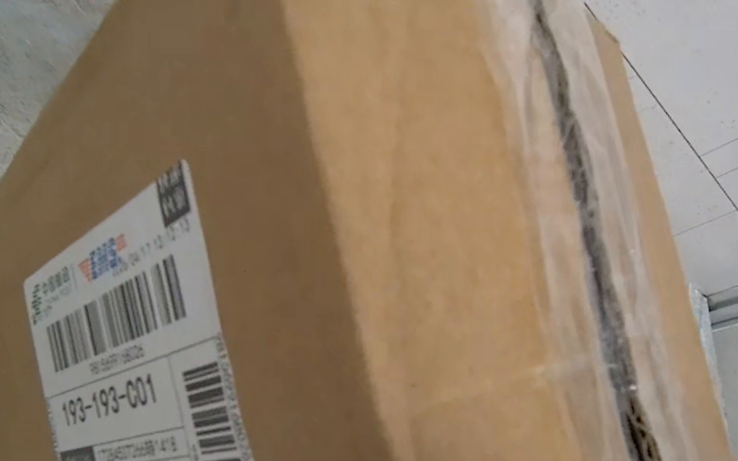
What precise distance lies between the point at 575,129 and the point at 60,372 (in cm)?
11.5

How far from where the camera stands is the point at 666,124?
58.0cm

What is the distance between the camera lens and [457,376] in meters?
0.083

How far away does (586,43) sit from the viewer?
144 millimetres

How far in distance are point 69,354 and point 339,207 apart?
0.257 feet

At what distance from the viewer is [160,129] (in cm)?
10.7

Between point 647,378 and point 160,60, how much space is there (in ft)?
0.325

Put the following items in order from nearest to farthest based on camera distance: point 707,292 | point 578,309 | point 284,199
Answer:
point 284,199, point 578,309, point 707,292

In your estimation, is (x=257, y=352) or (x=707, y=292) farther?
(x=707, y=292)

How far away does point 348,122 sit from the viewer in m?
0.089

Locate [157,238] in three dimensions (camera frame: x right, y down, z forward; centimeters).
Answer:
(-3.6, 0.2, 10.6)

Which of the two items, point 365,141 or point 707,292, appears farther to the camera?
point 707,292

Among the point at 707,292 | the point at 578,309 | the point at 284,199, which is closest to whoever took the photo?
the point at 284,199

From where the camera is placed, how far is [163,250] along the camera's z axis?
0.345ft

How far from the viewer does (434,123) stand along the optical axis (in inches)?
3.94

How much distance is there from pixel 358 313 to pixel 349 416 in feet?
0.039

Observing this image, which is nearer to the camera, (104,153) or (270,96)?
(270,96)

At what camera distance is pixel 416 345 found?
0.081 m

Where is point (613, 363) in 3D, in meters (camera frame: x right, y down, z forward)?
(0.042, 0.022, 0.109)

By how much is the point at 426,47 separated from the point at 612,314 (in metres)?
0.054

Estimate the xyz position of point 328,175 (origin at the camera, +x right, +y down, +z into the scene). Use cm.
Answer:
(-0.6, -0.6, 8.3)

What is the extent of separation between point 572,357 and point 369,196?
0.043 meters

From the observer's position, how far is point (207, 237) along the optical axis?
97 millimetres
